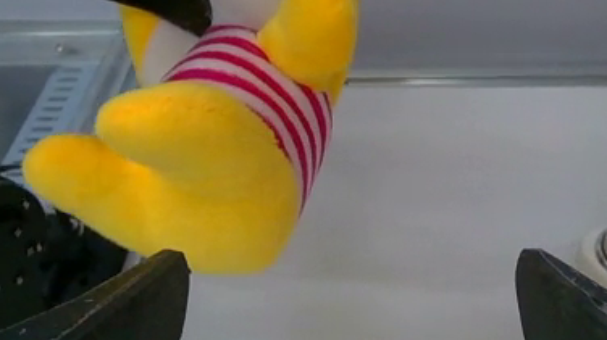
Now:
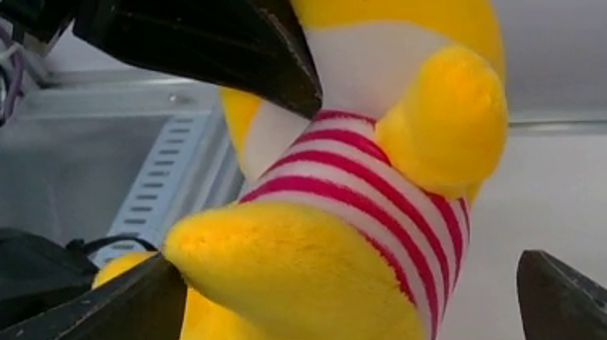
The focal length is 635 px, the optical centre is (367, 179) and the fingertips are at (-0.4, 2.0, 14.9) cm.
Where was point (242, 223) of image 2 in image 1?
[159, 95]
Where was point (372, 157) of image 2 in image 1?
[254, 55]
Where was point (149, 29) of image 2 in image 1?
out of view
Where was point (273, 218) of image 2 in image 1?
[183, 90]
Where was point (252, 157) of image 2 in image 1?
[150, 69]
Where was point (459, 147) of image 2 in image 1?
[322, 43]
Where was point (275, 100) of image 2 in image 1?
[170, 19]
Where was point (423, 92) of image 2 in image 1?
[294, 1]
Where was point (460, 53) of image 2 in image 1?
out of view
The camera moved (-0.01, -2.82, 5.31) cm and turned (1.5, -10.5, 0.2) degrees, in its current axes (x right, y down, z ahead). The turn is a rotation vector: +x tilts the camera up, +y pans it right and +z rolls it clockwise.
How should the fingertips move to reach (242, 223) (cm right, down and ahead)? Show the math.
Same point in image 1: (159, 95)
Lens distortion: small
With the camera's turn undone = (159, 95) rotated by (-1.5, 10.5, -0.2) degrees = (282, 116)
Parallax in y = 116 - 223 = -107 px
Pixels from centre = 116 - 179 = -63 px
Depth = (focal length * move down - pixels from centre * move ahead) / parallax = (635 * (-2.82) - (-63) * 5.31) / (-107) = (-1790.7 - (-334.53)) / (-107) = -1456.17 / (-107) = 13.6 cm
Right of the camera = (x - centre x) * depth / focal length = (242 - 367) * 13.6 / 635 = -2.7 cm
Down from the camera = (y - centre y) * depth / focal length = (223 - 179) * 13.6 / 635 = 0.9 cm
From the fingertips = (right, down, depth) - fingertips = (-2.7, 0.9, 13.6) - (-0.4, 2.0, 14.9) = (-2.3, -1.1, -1.3) cm
Is that point where the fingertips would close? maybe
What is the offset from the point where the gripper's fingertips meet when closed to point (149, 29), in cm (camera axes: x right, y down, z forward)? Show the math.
Same point in image 1: out of view, so can't triangulate
Estimated depth: about 19.2 cm
Right of the camera = (x - centre x) * depth / focal length = (149 - 367) * 19.2 / 635 = -6.6 cm
Down from the camera = (y - centre y) * depth / focal length = (29 - 179) * 19.2 / 635 = -4.5 cm
From the fingertips = (right, down, depth) - fingertips = (-6.6, -4.5, 19.2) - (-0.4, 2.0, 14.9) = (-6.2, -6.5, 4.3) cm
Is that point where the fingertips would close? no
